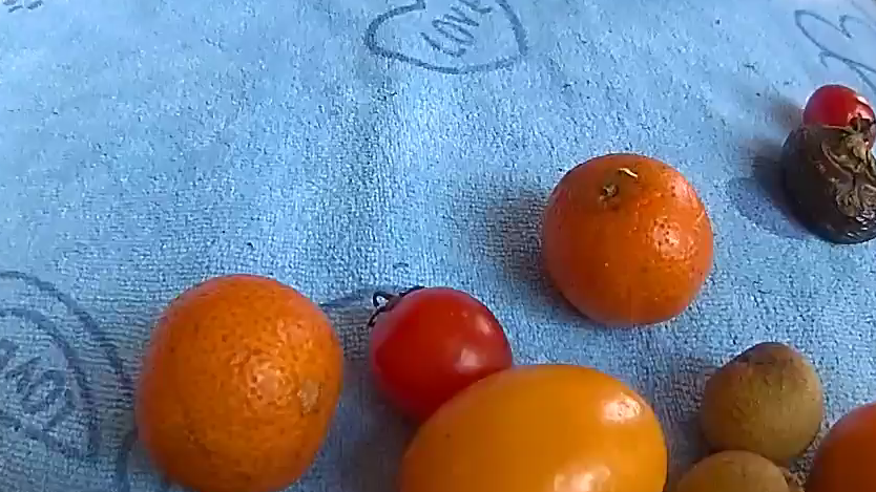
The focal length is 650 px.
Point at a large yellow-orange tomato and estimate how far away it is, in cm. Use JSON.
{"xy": [532, 476], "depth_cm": 8.5}
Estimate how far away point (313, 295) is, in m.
0.143
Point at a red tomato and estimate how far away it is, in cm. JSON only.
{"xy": [437, 350], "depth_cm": 11.1}
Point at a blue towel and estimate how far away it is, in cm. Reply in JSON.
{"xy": [164, 93], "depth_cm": 19.2}
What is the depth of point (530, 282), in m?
0.144
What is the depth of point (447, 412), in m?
0.095
